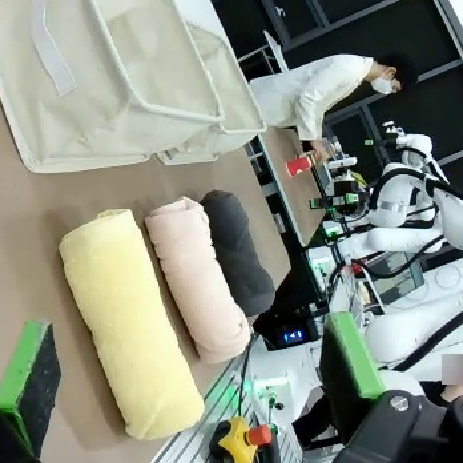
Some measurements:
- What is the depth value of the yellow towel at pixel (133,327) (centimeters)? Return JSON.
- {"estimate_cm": 42.3}
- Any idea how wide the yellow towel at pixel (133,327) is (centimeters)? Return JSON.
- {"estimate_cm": 7.5}
